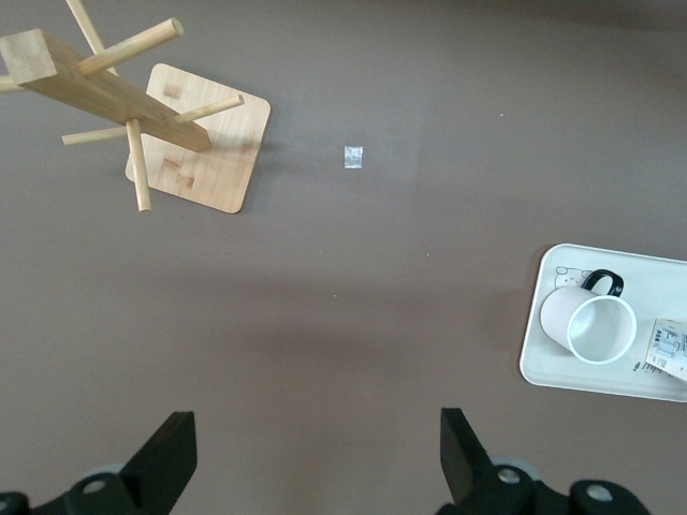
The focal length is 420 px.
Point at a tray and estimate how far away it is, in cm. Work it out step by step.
Position in the image: (655, 292)
Opposite edges: (601, 391), (618, 252)
Apparent span = √((618 − 601)² + (391 − 252)²) = 140 px
Real span ≈ 22.0 cm
Distance from the camera = focal length × real span / apparent span = 420 × 22.0 / 140 = 66.0 cm
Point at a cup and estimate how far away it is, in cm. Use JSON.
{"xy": [593, 324], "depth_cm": 62.6}
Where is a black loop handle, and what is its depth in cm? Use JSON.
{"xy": [616, 281], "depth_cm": 56.1}
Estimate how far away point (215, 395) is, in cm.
61.6
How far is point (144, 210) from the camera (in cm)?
33.4
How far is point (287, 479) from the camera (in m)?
0.642
